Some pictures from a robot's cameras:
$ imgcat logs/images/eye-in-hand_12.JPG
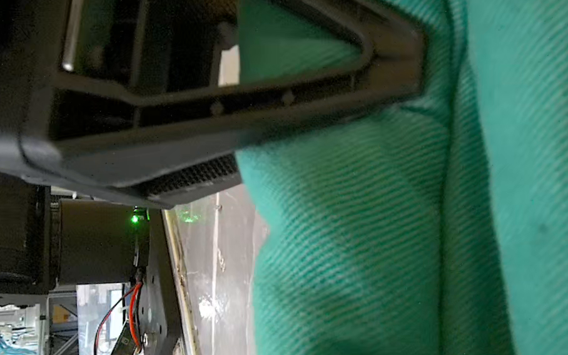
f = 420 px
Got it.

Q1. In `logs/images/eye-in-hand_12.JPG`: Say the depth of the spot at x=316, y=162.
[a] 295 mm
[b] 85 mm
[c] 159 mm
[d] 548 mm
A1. [b]

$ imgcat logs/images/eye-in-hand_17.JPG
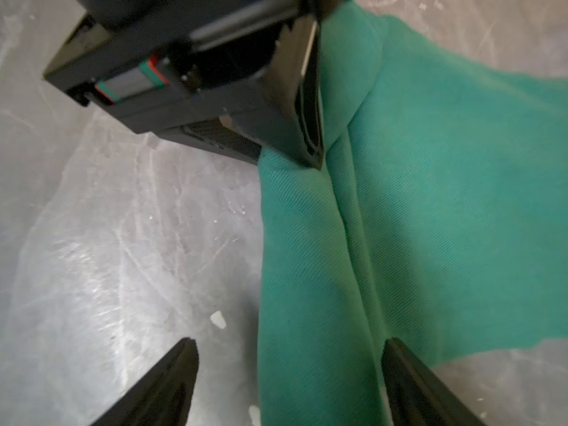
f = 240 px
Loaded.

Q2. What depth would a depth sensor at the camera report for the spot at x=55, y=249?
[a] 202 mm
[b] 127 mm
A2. [b]

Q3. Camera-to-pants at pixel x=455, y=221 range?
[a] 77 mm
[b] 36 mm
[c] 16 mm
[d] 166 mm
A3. [d]

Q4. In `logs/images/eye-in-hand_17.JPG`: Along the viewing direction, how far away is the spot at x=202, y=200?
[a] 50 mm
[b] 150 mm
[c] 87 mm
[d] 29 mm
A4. [b]

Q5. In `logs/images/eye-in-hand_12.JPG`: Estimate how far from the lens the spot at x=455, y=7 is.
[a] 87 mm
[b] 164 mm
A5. [a]

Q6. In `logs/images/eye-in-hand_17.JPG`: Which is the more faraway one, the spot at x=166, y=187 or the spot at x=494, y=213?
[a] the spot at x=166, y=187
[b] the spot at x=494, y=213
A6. [b]

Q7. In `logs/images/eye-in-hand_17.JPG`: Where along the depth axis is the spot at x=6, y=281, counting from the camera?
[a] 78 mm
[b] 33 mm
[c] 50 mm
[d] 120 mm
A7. [d]

